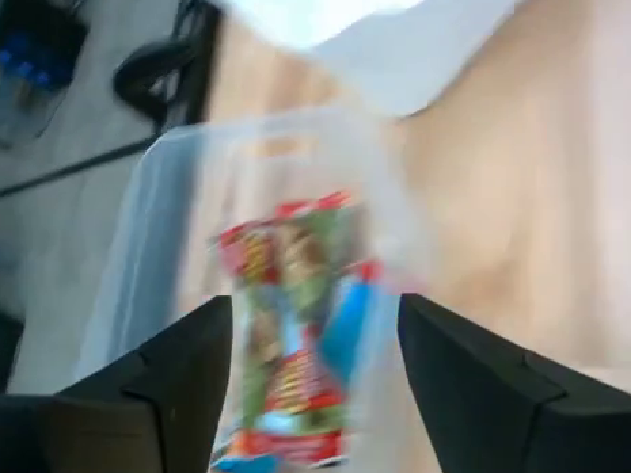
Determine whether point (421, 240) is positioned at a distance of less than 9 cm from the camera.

No

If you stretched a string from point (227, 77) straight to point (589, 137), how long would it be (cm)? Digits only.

25.6

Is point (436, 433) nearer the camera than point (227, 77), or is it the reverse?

point (436, 433)

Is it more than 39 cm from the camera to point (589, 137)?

No

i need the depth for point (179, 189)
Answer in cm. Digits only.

26.0

